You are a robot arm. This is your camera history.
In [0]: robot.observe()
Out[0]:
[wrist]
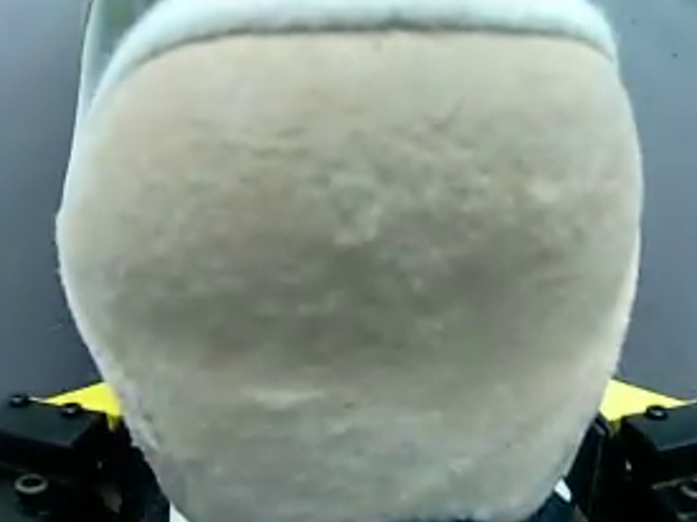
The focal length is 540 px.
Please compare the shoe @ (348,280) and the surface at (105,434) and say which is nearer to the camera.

shoe @ (348,280)

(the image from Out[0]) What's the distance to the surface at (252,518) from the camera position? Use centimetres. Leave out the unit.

6.5

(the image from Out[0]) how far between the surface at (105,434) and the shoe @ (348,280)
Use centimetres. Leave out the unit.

5.4

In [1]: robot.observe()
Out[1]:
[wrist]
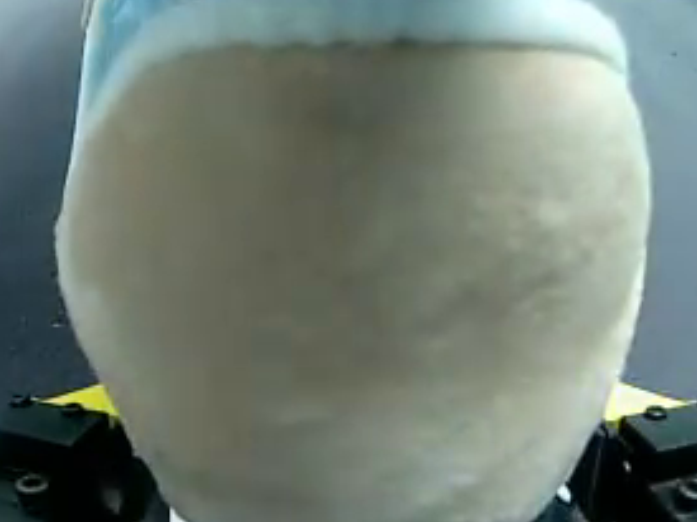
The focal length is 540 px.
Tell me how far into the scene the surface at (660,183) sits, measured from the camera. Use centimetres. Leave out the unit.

18.2

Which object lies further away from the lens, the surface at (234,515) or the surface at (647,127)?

surface at (647,127)

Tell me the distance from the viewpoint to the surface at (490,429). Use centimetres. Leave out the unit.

6.1

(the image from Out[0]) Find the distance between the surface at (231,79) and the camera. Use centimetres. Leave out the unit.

4.6

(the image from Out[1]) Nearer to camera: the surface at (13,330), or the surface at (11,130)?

surface at (13,330)

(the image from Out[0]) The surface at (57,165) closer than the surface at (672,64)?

Yes

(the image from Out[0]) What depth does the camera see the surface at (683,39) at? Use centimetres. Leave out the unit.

26.0

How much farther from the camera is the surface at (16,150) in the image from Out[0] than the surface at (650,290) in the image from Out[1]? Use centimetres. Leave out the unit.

5.1

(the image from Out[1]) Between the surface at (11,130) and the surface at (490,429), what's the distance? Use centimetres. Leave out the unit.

24.8

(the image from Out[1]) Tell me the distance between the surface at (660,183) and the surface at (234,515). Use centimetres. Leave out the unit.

19.0

